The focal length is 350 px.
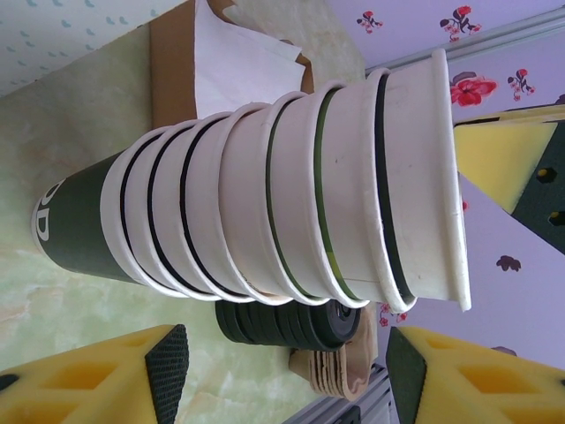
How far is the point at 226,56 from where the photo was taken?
13.51 inches

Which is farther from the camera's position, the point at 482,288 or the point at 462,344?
the point at 482,288

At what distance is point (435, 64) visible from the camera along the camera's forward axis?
96 millimetres

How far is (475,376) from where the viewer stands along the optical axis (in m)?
0.067

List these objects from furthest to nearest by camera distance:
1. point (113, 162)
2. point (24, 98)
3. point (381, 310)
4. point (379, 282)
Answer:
point (381, 310)
point (24, 98)
point (113, 162)
point (379, 282)

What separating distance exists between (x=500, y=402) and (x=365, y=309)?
0.431m

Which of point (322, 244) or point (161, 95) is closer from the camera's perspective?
point (322, 244)

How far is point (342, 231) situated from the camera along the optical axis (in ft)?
0.327

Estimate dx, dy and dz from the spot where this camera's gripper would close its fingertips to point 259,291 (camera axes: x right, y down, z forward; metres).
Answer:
(-0.010, 0.001, 0.040)

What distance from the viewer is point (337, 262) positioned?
106 millimetres

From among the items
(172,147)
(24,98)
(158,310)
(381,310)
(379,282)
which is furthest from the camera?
(381,310)

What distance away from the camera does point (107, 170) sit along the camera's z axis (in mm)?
159

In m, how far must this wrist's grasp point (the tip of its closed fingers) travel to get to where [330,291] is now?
0.023

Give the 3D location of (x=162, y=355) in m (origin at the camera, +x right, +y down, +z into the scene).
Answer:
(-0.027, 0.032, 0.077)

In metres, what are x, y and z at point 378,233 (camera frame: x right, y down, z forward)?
(0.026, 0.006, 0.094)

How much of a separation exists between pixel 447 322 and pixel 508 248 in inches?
8.03

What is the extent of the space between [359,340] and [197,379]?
23.3 centimetres

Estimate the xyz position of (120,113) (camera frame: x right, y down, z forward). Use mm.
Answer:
(-128, -78, 272)

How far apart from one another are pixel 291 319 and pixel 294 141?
224mm

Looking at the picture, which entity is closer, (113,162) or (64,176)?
(113,162)

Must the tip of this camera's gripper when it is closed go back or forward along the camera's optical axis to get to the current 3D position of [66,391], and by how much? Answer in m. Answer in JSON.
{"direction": "back", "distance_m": 0.037}

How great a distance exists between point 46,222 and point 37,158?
5.4 cm

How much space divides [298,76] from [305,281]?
38.6 centimetres

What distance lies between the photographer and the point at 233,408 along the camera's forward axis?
350 mm

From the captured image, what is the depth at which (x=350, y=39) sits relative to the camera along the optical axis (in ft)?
2.574

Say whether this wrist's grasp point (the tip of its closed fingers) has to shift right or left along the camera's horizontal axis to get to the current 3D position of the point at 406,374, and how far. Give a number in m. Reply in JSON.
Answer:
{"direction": "right", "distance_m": 0.028}

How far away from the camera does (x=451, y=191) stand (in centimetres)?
8.5
